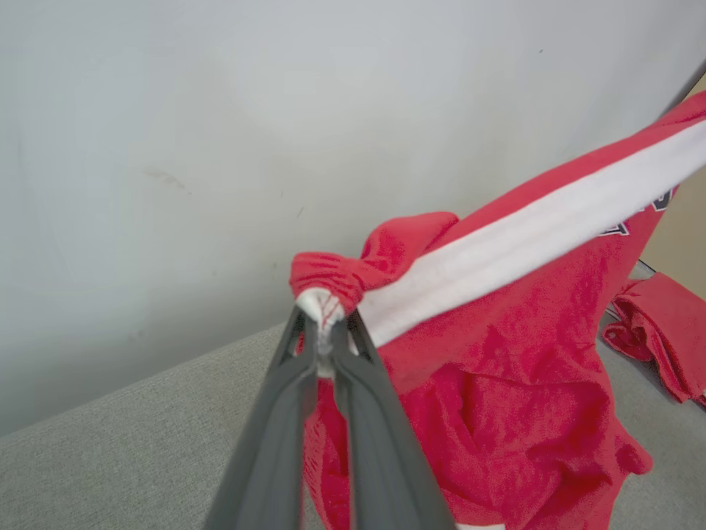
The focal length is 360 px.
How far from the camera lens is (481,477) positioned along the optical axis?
0.255m

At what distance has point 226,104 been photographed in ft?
0.909

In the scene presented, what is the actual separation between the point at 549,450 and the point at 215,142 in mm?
349

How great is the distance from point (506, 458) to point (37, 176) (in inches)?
15.58

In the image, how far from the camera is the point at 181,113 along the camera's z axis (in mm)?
263

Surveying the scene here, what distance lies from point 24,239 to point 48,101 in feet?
0.418

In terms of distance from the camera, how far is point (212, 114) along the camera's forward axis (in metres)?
0.277

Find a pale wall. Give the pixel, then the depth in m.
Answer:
[66, 148], 0.237 m

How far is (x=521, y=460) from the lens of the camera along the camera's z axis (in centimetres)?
26.6

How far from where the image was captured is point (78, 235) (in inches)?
11.48

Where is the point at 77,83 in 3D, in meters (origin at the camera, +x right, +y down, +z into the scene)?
(-0.180, -0.119, 0.213)

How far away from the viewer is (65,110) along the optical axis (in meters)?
0.220

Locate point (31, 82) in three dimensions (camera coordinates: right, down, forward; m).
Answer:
(-0.201, -0.114, 0.199)

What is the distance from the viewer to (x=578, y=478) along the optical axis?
263mm

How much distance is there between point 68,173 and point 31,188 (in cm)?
2.9
